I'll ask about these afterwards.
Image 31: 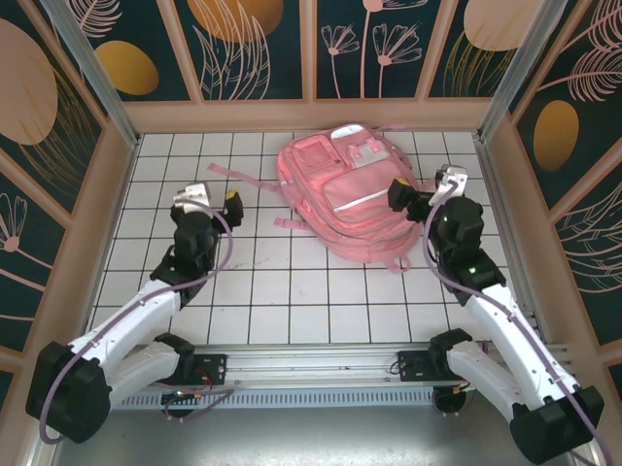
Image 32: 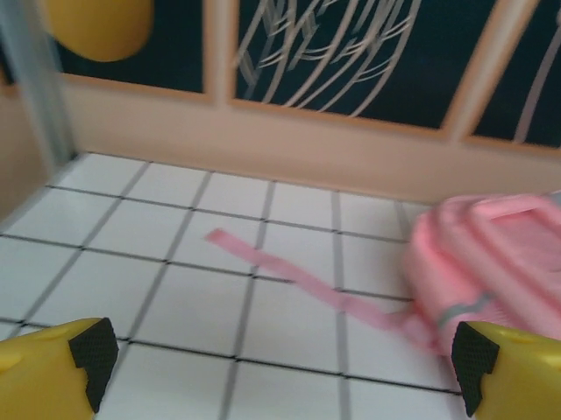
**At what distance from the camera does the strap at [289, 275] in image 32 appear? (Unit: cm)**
About 39.9 cm.

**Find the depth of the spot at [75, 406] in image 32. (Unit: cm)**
About 7.8 cm.

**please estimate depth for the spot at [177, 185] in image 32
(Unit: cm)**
About 51.2 cm.

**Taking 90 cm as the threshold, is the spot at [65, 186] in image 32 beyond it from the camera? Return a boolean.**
False

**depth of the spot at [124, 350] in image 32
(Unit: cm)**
About 30.8 cm.

